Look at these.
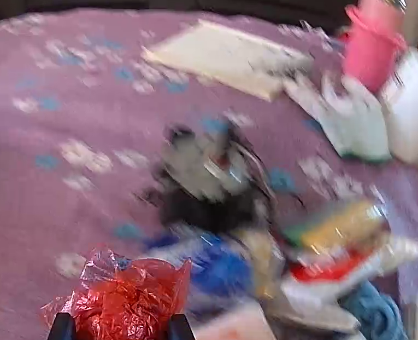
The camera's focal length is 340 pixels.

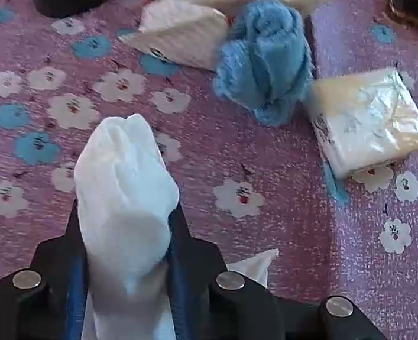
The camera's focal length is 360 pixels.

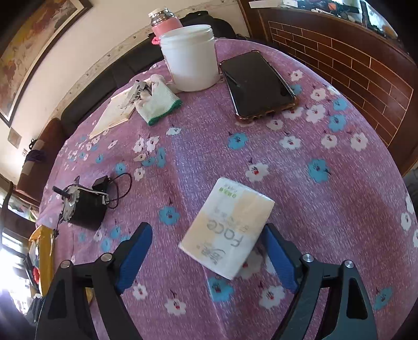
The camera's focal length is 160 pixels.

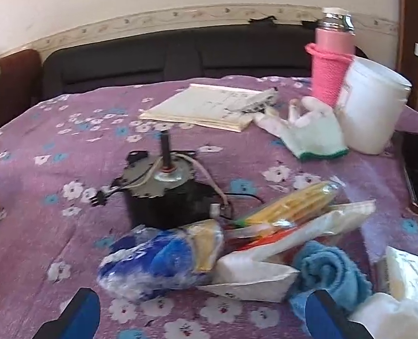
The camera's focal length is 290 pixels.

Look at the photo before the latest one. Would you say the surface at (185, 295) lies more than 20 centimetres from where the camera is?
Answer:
no
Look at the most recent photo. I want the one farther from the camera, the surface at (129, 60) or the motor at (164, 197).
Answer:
the surface at (129, 60)
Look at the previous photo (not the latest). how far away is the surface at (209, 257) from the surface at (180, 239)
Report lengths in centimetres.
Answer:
4.4 centimetres
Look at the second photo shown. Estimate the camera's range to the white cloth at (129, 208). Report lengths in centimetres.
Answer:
9.1 centimetres
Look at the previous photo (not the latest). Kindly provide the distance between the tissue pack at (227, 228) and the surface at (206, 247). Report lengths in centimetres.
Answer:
2.0 centimetres
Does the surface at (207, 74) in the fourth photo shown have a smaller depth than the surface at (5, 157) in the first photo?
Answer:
no
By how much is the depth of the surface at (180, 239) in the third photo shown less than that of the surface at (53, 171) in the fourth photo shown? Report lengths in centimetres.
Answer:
20.0 centimetres
